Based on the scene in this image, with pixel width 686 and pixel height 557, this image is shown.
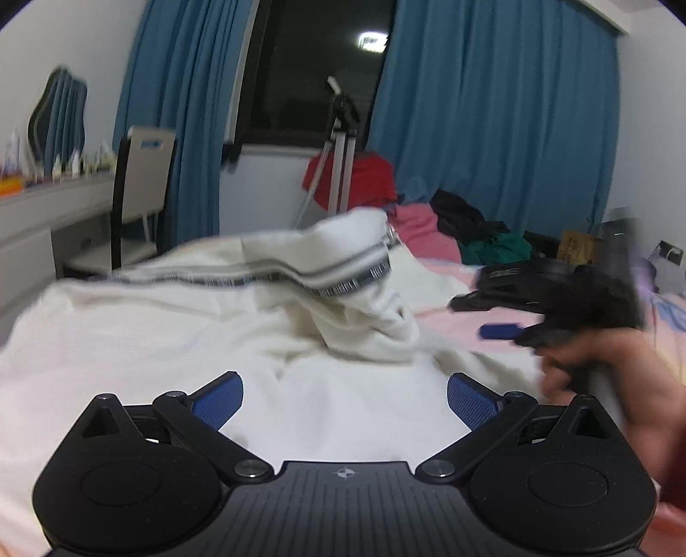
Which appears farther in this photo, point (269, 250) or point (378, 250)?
point (269, 250)

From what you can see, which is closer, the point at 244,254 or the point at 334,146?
the point at 244,254

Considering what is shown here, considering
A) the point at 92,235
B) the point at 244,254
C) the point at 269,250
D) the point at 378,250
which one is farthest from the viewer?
the point at 92,235

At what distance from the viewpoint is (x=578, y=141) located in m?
1.414

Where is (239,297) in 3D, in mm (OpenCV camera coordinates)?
(-132, 1, 373)

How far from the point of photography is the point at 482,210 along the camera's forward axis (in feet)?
5.430

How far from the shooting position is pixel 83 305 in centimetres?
30.4

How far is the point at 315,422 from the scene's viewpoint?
9.46 inches

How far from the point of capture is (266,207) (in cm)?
168.7

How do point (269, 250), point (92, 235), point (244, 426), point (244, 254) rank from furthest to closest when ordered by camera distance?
point (92, 235)
point (244, 254)
point (269, 250)
point (244, 426)

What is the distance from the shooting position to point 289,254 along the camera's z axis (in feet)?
1.011

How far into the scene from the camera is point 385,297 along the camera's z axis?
31.1 cm

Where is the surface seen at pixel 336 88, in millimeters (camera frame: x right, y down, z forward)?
(-41, -783, 1015)

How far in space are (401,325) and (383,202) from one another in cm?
112.1

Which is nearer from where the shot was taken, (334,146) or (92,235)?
(334,146)

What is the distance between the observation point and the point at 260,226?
1.727m

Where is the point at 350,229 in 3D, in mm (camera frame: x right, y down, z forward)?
(2, -64, 295)

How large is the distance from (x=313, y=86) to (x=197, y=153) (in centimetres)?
74.1

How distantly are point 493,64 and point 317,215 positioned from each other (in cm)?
134.4

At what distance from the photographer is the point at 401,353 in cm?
32.2

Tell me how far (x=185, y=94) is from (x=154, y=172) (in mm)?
666

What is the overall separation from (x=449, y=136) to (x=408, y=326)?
1535mm

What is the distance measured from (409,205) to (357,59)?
36.36 inches
